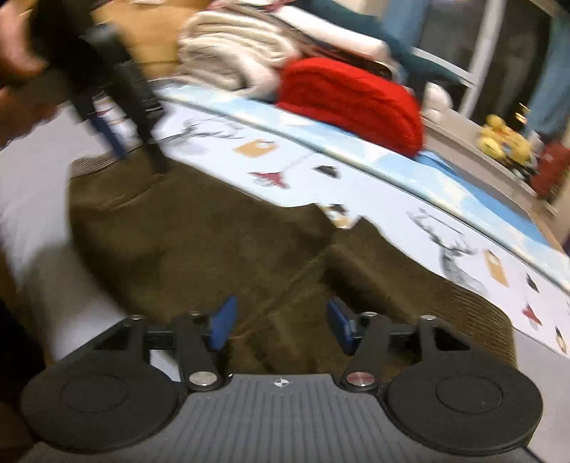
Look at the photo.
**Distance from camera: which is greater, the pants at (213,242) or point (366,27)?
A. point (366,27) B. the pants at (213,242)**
A.

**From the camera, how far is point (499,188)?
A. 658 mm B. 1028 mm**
B.

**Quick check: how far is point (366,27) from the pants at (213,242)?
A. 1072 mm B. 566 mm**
A.

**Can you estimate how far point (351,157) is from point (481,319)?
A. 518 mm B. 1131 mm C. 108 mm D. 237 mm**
A.

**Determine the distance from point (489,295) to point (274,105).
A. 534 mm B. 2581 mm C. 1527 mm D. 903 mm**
D.

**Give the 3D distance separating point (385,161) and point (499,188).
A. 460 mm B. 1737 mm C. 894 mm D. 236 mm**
C.

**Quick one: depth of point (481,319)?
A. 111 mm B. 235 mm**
B.

